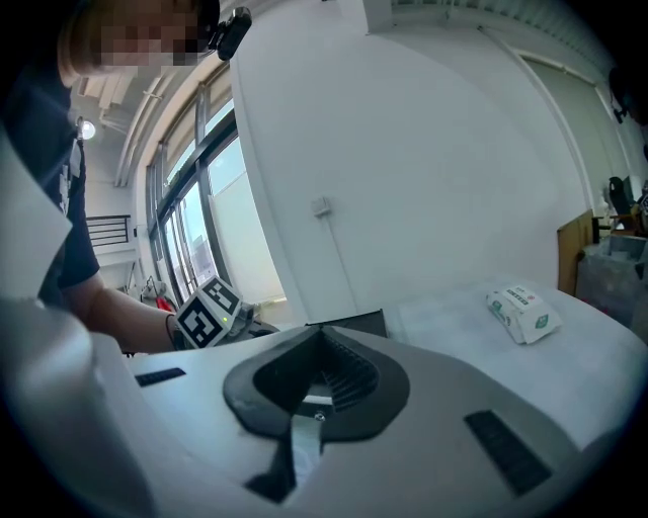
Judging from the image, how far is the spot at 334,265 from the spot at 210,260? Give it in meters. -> 1.640 m
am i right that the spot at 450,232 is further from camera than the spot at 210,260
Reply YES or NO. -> NO
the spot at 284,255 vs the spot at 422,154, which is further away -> The spot at 284,255
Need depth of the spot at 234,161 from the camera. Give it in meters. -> 1.336 m
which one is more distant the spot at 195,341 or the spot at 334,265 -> The spot at 334,265
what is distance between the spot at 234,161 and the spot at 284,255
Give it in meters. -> 1.324 m
